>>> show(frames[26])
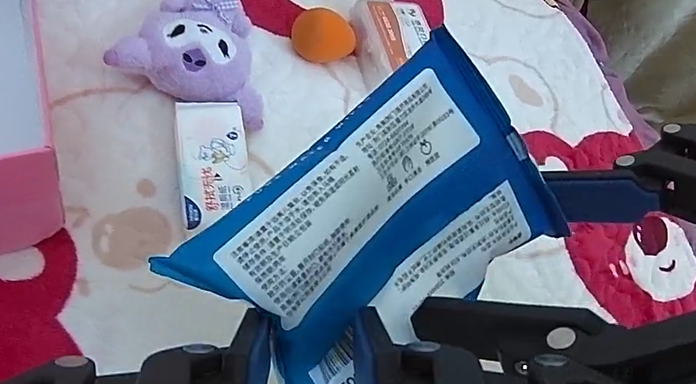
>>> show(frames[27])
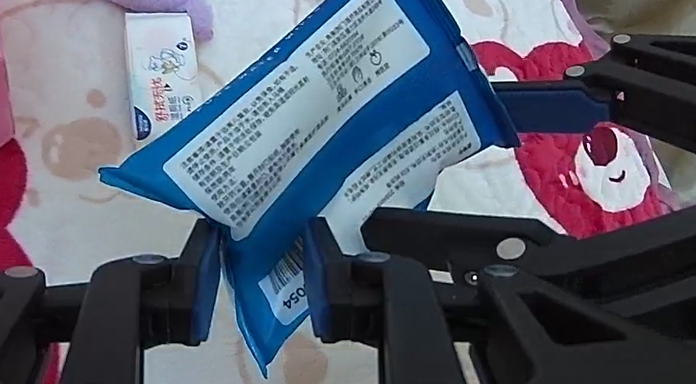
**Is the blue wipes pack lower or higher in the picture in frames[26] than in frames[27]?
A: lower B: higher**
A: lower

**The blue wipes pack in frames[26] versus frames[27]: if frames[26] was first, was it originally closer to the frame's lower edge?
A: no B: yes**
B: yes

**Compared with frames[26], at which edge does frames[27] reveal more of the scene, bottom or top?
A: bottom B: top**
A: bottom

